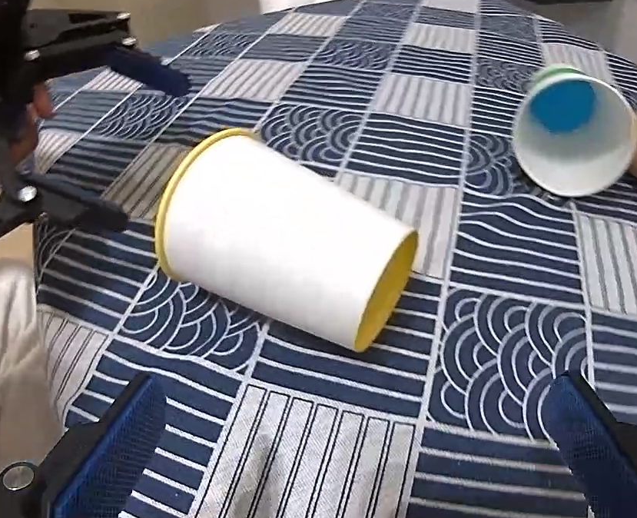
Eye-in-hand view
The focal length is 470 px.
what depth is pixel (316, 217) at
(a) 171 mm
(b) 31 mm
(c) 97 mm
(d) 55 mm
(a) 171 mm
What's nearer the camera in this picture, pixel (103, 500) or pixel (11, 38)?
(a) pixel (103, 500)
(b) pixel (11, 38)
(a) pixel (103, 500)
the camera and pixel (545, 350) more than 470 mm apart?
(a) Yes
(b) No
(b) No
In the actual world, pixel (103, 500) is how far from pixel (545, 350)?
(a) 578 mm
(b) 185 mm
(c) 327 mm
(d) 104 mm
(b) 185 mm
Estimate how far pixel (75, 267) lies from pixel (11, 38) in the physical scene.
(a) 46 mm
(b) 95 mm
(c) 136 mm
(d) 66 mm
(c) 136 mm
For this image, determine the depth of pixel (212, 12).
(a) 1808 mm
(b) 889 mm
(b) 889 mm
